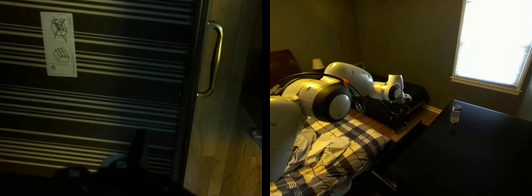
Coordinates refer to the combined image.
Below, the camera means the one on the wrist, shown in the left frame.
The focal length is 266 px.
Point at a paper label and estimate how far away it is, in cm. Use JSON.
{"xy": [58, 45], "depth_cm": 41.2}
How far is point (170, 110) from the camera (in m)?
0.441
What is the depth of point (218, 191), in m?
1.446
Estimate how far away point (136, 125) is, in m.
0.454
